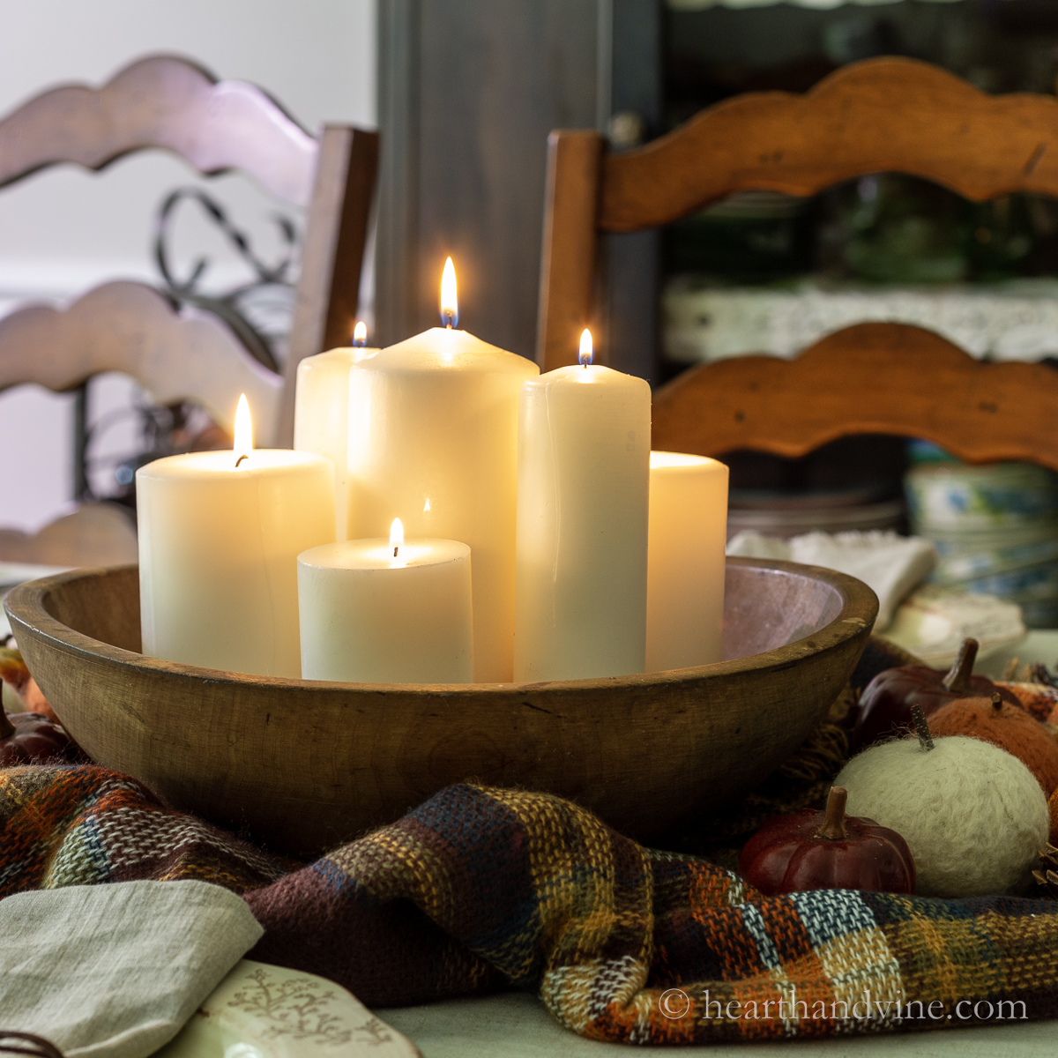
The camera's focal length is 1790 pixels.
**Question:** Check the length of the red ceramic pumpkin at (827, 853). Report lengths in metres. Digits only.
**Answer:** 0.06

**Question:** Teleop here, how wide is the white pillar candle at (443, 462) so I can set the jaws? Report lengths in metres. Digits only.
**Answer:** 0.07

**Question:** What does the short white pillar candle at (228, 552) measure across? Report lengths in metres. Digits only.
**Answer:** 0.06

**Question:** How broad is the felted white pumpkin at (954, 811)? Report lengths in metres. Digits only.
**Answer:** 0.08

**Question:** Depth reading at the linen napkin at (852, 559)? Report lengths in metres. Digits only.
**Answer:** 1.07

**Question:** I'd like the distance from the camera to the short white pillar candle at (228, 552). Report lengths in metres. Digits only.
**Answer:** 0.69

